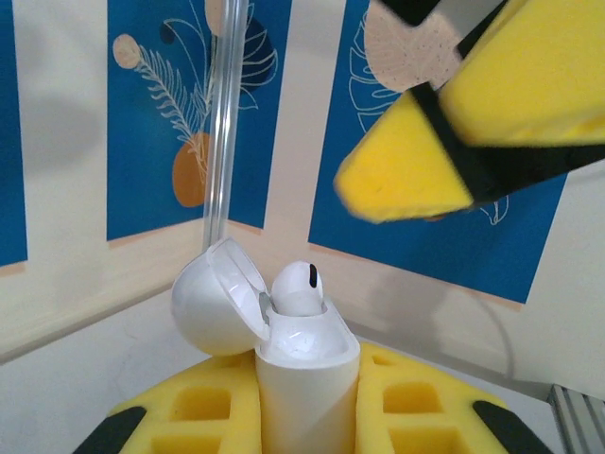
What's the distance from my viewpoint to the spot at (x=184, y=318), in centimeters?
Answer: About 6.5 cm from the camera.
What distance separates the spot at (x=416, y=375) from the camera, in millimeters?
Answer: 71 mm from the camera.
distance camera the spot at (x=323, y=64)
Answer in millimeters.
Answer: Roughly 715 mm.
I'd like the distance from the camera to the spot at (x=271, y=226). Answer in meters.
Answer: The depth is 0.825 m.
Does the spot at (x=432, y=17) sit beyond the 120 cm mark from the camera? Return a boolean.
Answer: false
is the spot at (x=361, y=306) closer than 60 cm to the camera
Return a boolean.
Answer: false
